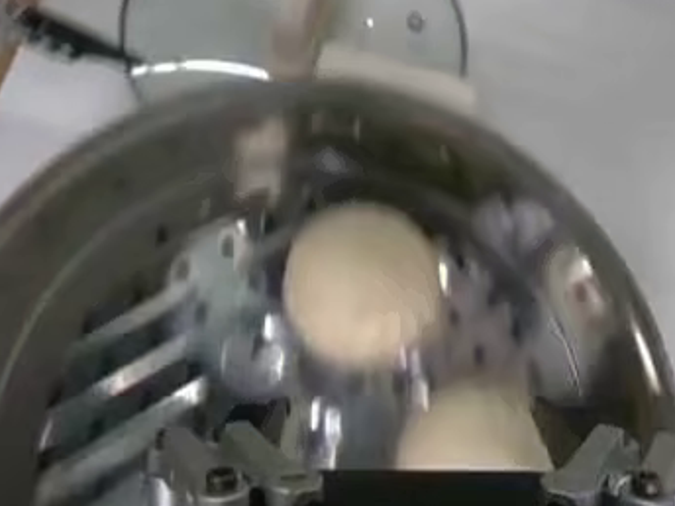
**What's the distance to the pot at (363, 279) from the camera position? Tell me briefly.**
28.4 cm or so.

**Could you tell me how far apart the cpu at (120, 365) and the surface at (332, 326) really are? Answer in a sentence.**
No cpu in view, so I can't say.

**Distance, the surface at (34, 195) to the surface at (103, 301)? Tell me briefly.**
Just about 7.8 cm.

